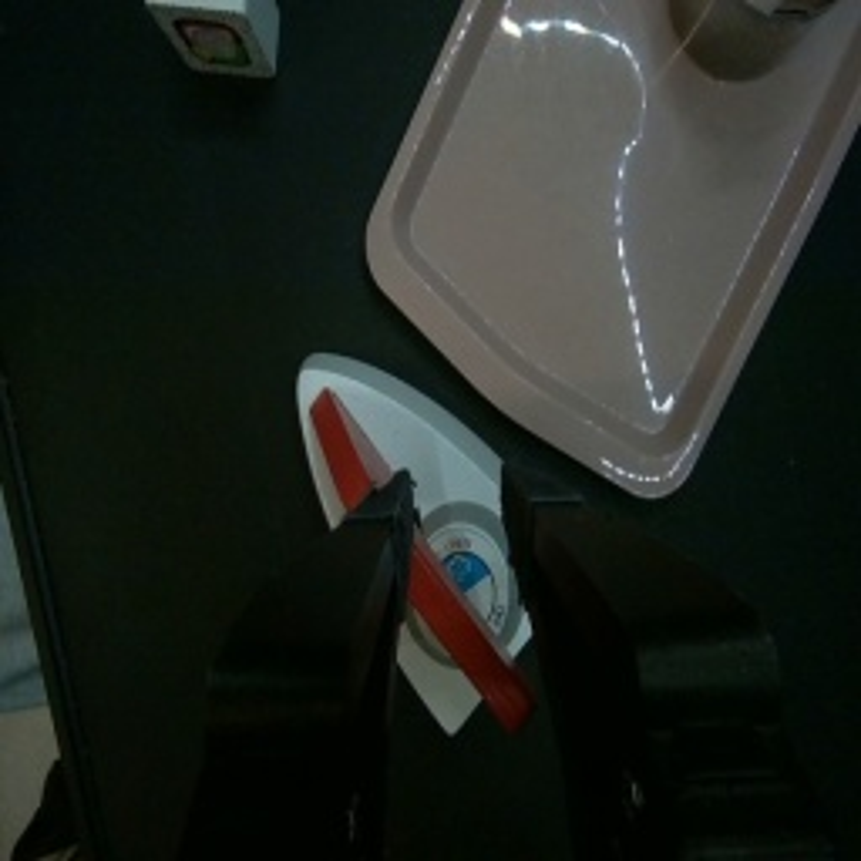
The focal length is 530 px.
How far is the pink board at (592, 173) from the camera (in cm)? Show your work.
True span ≈ 15.5 cm
Opposite edges: (425, 93), (789, 267)
Span in pixels = √((789 - 425)² + (267 - 93)²) = 403 px
Depth = focal length · true span / span in pixels = 530 · 15.5 / 403 = 20.4 cm
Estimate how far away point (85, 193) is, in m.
0.22
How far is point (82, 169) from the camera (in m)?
0.22
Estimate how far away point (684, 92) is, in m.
0.22
